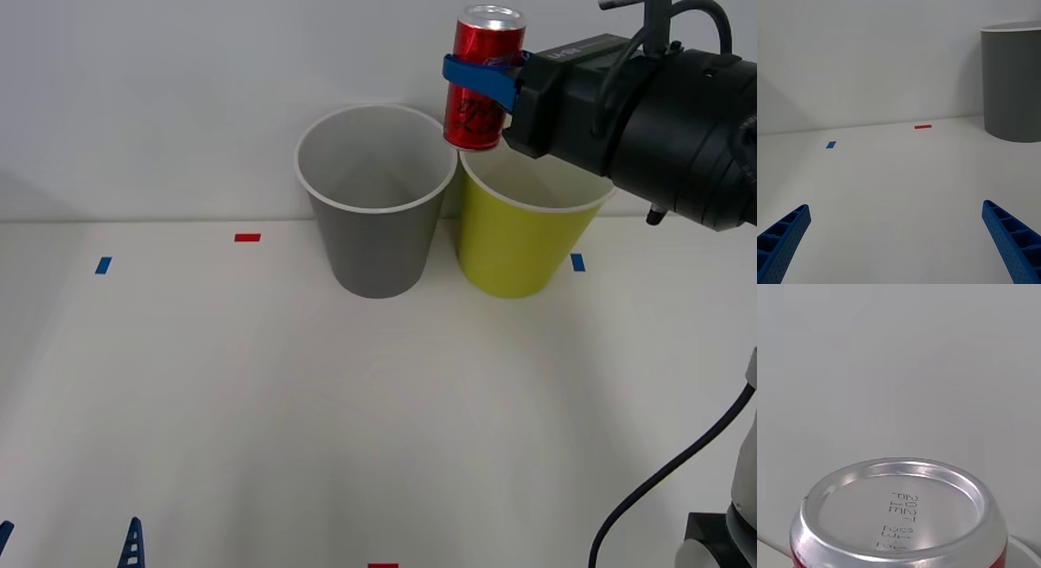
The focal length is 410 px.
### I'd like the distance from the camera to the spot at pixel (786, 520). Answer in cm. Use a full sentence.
The spot at pixel (786, 520) appears at a camera distance of 67.6 cm.

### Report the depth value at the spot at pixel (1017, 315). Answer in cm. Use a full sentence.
From the viewpoint of this photo, the spot at pixel (1017, 315) is 28.3 cm away.

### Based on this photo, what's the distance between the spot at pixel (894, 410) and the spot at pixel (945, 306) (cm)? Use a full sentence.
From the spot at pixel (894, 410) to the spot at pixel (945, 306) it is 12.2 cm.

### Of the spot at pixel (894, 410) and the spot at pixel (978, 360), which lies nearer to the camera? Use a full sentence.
In the depth comparison of the spot at pixel (894, 410) and the spot at pixel (978, 360), the closer one is the spot at pixel (978, 360).

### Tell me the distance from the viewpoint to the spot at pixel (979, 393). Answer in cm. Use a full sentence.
In this image, the depth of the spot at pixel (979, 393) is roughly 33.2 cm.

